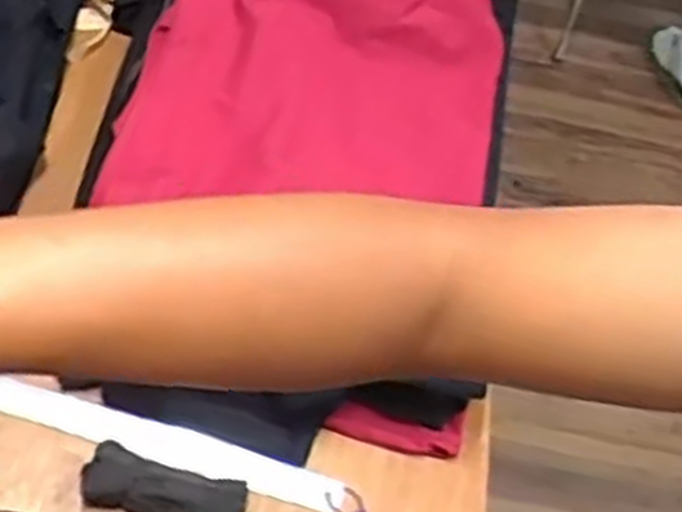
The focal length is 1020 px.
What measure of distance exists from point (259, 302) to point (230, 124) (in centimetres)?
58.8

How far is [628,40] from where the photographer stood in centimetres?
248.6

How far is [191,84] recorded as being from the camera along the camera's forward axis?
3.117ft

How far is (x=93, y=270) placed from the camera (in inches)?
14.16

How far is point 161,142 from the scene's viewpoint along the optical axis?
34.92 inches

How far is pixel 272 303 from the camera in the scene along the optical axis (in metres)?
0.38

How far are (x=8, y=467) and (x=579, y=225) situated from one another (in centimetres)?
57.8

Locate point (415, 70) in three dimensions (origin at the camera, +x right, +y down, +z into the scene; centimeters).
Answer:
(7.6, -19.0, 104.9)

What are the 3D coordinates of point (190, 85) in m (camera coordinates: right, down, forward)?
(-0.140, -0.157, 0.949)

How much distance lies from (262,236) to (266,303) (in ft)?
0.09

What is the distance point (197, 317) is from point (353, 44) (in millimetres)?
716

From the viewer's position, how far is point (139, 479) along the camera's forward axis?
784 millimetres

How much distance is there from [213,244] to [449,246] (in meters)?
0.09

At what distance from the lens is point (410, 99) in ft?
3.41

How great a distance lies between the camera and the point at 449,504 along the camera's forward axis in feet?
2.76

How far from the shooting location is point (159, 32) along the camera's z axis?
98.4 cm

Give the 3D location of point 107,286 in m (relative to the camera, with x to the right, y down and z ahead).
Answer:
(-0.082, 0.011, 0.360)
